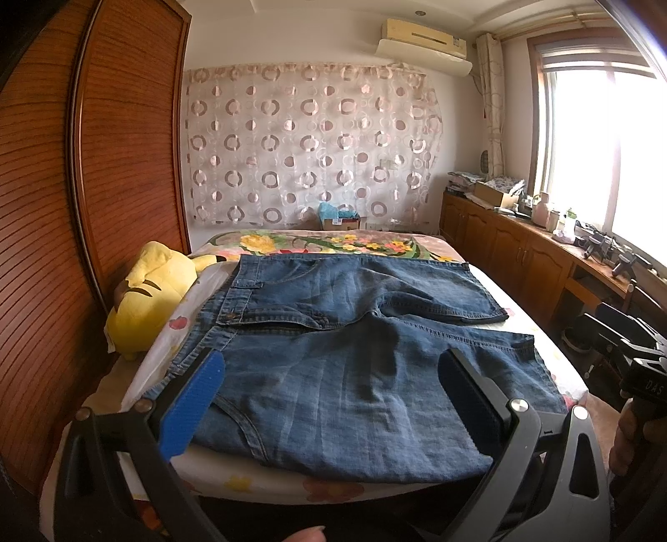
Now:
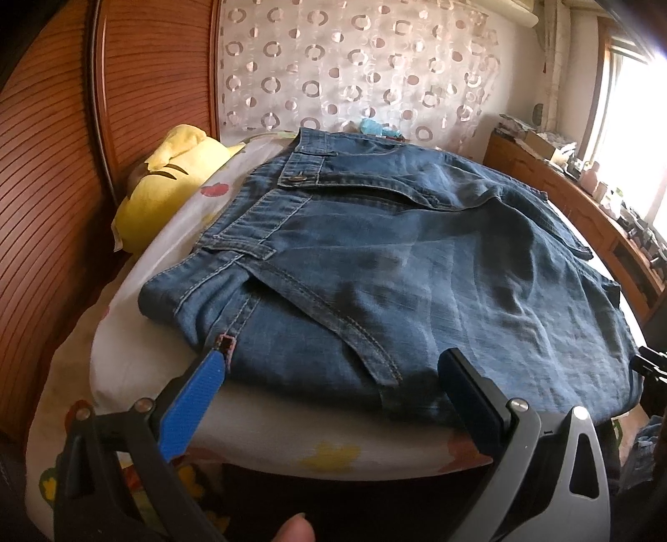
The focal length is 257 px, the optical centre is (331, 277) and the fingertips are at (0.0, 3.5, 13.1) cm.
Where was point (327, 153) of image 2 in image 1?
[254, 285]
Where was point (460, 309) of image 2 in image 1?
[321, 406]
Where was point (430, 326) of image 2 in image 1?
[293, 417]
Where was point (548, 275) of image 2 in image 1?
[422, 363]
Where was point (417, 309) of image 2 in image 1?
[287, 408]
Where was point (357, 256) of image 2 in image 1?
[254, 379]
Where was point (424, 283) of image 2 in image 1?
[295, 392]
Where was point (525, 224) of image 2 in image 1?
[393, 329]
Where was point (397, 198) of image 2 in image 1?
[294, 326]
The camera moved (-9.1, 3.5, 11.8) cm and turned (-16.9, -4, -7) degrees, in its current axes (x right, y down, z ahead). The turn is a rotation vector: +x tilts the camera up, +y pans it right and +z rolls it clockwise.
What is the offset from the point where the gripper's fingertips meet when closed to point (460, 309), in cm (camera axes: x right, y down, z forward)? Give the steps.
In image 1: (321, 406)
Lens distortion: too large to triangulate
Depth by eye: about 15.2 cm
Right of the camera: about 8.5 cm
Down from the camera: about 2.2 cm
From the fingertips = (right, down, depth) - fingertips = (8.5, 2.2, 15.2) - (0.0, 3.5, 13.1) = (8.5, -1.3, 2.1) cm
Would the fingertips close on that exact spot? no
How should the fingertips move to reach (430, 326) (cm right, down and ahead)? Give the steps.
In image 1: (293, 417)
Lens distortion: too large to triangulate
Depth by eye: about 13.7 cm
Right of the camera: about 5.7 cm
Down from the camera: about 2.8 cm
From the fingertips = (right, down, depth) - fingertips = (5.7, 2.8, 13.7) - (0.0, 3.5, 13.1) = (5.7, -0.7, 0.6) cm
Would the fingertips close on that exact spot? no
